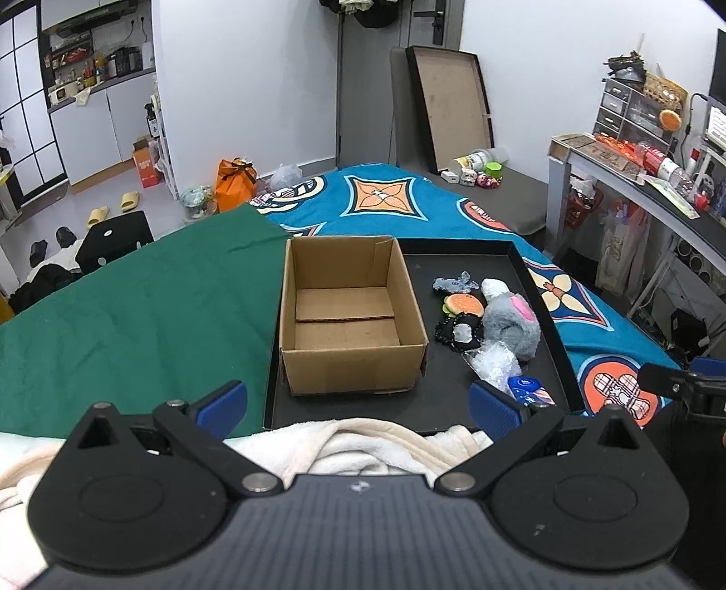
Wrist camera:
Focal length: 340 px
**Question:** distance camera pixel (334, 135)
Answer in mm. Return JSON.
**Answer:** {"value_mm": 1797}

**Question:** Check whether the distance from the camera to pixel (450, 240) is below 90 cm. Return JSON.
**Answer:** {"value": true}

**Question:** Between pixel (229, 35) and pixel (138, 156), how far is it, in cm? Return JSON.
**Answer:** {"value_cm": 100.1}

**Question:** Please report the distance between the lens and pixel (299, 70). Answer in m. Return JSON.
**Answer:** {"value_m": 1.418}

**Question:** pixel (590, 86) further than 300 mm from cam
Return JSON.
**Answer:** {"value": true}

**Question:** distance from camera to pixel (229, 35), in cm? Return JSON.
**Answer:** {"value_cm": 110.6}

